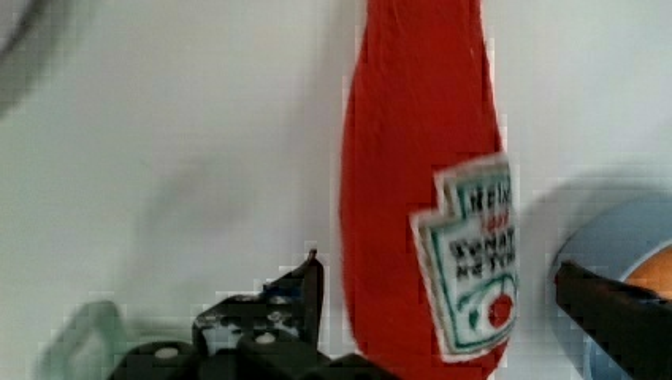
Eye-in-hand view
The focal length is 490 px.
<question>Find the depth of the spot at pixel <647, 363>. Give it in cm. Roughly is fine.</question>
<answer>12</answer>
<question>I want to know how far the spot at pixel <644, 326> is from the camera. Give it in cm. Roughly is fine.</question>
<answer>12</answer>
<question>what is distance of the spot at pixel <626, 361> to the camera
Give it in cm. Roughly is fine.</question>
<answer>13</answer>
